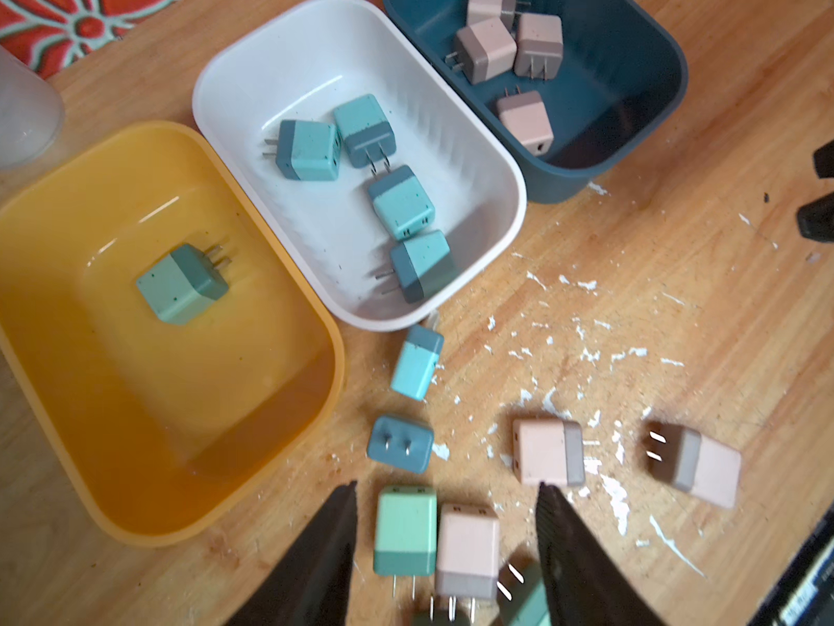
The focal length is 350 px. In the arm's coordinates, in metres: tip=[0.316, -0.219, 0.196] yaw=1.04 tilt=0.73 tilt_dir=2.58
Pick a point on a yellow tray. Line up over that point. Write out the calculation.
Yellow tray: pixel (173, 411)
Where the gripper would land: (436, 444)
Gap right in the image ~ -0.199 m
Gap up in the image ~ 0.020 m
Image right, in the arm's axes = (cos(yaw), sin(yaw)) = (cos(1.04), sin(1.04)) = (0.506, 0.862)
Image up, in the arm's axes = (-sin(yaw), cos(yaw)) = (-0.862, 0.506)
Move = gap right * image right + gap up * image up = -0.199 * (0.506, 0.862) + 0.020 * (-0.862, 0.506) = (-0.118, -0.161) m
Goal = tip + move = (0.316, -0.219) + (-0.118, -0.161) = (0.198, -0.380) m
Distance to move = sqrt((-0.118)**2 + (-0.161)**2) = 0.200 m
Already lined up (within 0.02 m)? 0.200 >= 0.02, so no
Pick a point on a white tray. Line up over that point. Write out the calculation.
White tray: pixel (330, 53)
Where the gripper would land: (436, 444)
Gap right in the image ~ -0.095 m
Gap up in the image ~ 0.307 m
Image right, in the arm's axes = (cos(yaw), sin(yaw)) = (cos(1.04), sin(1.04)) = (0.506, 0.862)
Image up, in the arm's axes = (-sin(yaw), cos(yaw)) = (-0.862, 0.506)
Move = gap right * image right + gap up * image up = -0.095 * (0.506, 0.862) + 0.307 * (-0.862, 0.506) = (-0.313, 0.073) m
Goal = tip + move = (0.316, -0.219) + (-0.313, 0.073) = (0.003, -0.146) m
Distance to move = sqrt((-0.313)**2 + 0.073**2) = 0.321 m
Already lined up (within 0.02 m)? 0.321 >= 0.02, so no
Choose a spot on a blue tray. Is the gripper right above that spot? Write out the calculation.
Blue tray: pixel (615, 92)
Where the gripper would land: (436, 444)
Gap right in the image ~ 0.175 m
Gap up in the image ~ 0.297 m
Image right, in the arm's axes = (cos(yaw), sin(yaw)) = (cos(1.04), sin(1.04)) = (0.506, 0.862)
Image up, in the arm's axes = (-sin(yaw), cos(yaw)) = (-0.862, 0.506)
Move = gap right * image right + gap up * image up = 0.175 * (0.506, 0.862) + 0.297 * (-0.862, 0.506) = (-0.167, 0.301) m
Goal = tip + move = (0.316, -0.219) + (-0.167, 0.301) = (0.149, 0.082) m
Distance to move = sqrt((-0.167)**2 + 0.301**2) = 0.344 m
Lined up (within 0.02 m)? 0.344 >= 0.02, so no
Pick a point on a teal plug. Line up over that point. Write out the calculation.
Teal plug: pixel (181, 285)
Where the gripper would land: (436, 444)
Gap right in the image ~ -0.190 m
Gap up in the image ~ 0.104 m
Image right, in the arm's axes = (cos(yaw), sin(yaw)) = (cos(1.04), sin(1.04)) = (0.506, 0.862)
Image up, in the arm's axes = (-sin(yaw), cos(yaw)) = (-0.862, 0.506)
Move = gap right * image right + gap up * image up = -0.190 * (0.506, 0.862) + 0.104 * (-0.862, 0.506) = (-0.186, -0.111) m
Goal = tip + move = (0.316, -0.219) + (-0.186, -0.111) = (0.130, -0.330) m
Distance to move = sqrt((-0.186)**2 + (-0.111)**2) = 0.217 m
Already lined up (within 0.02 m)? 0.217 >= 0.02, so no
